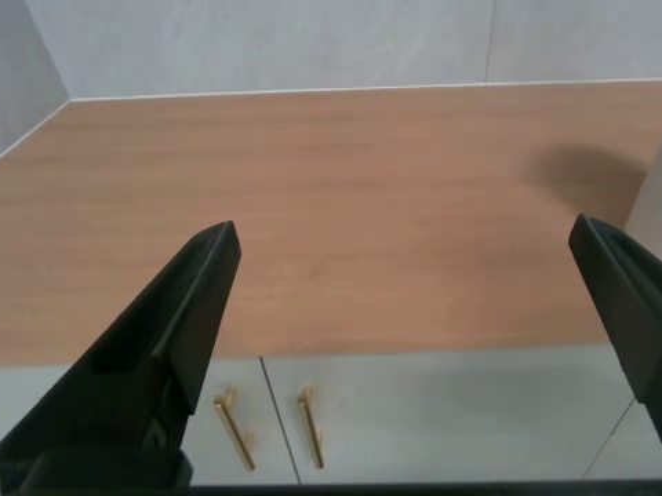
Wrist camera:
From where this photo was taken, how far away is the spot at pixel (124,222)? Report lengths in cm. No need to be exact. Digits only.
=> 55
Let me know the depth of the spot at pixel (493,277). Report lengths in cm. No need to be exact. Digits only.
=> 43
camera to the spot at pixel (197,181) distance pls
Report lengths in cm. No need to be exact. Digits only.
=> 61
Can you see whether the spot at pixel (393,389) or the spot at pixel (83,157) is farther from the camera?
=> spot at pixel (83,157)
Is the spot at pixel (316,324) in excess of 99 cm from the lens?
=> No
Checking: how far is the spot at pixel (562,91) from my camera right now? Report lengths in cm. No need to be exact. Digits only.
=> 79
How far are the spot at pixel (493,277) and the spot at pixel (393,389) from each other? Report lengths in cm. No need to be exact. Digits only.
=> 15
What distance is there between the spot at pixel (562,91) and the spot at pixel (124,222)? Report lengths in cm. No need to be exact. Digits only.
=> 75
